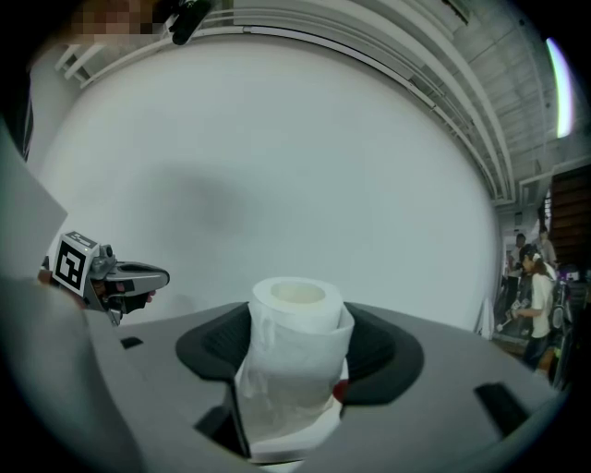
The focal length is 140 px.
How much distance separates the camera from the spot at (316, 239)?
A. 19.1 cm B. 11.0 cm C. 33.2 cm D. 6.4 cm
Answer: C
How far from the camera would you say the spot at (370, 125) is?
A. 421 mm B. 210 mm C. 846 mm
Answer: A
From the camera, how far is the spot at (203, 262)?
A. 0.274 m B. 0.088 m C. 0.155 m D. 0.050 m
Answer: A
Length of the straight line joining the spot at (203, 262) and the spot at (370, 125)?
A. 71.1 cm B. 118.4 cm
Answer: A
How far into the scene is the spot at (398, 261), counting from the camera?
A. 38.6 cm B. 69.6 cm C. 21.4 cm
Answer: A
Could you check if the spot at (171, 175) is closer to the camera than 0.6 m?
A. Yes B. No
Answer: A
